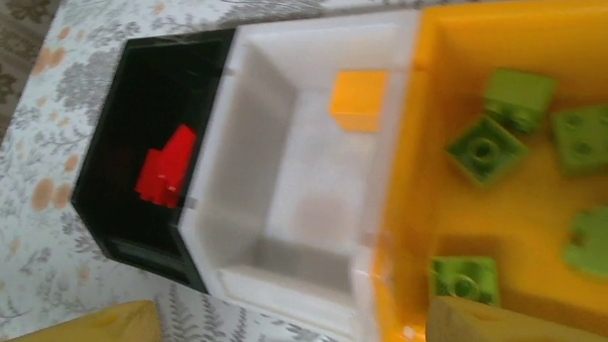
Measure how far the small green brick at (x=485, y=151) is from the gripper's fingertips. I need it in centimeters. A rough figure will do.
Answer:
18cm.
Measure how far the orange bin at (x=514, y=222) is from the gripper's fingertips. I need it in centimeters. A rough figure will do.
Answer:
18cm.
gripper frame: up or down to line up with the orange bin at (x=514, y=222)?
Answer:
Down.
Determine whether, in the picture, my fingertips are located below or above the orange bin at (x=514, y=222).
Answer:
Below.
